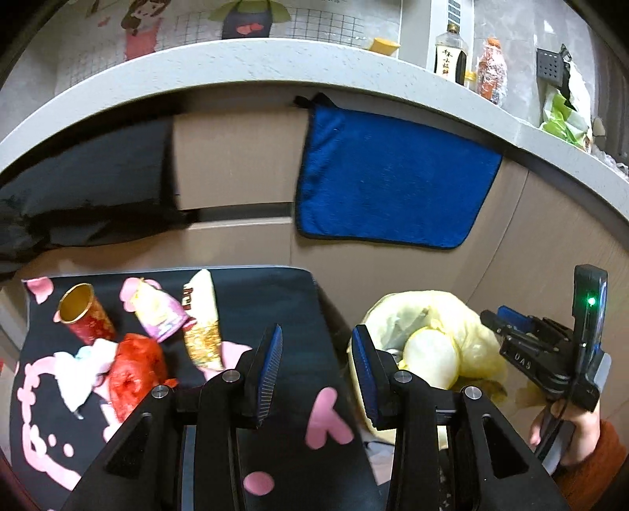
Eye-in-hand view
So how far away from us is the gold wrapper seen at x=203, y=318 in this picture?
0.272 metres

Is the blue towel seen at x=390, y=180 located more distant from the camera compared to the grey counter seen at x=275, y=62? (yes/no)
yes

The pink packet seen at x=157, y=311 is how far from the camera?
0.274 metres

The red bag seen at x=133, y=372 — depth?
0.164 metres

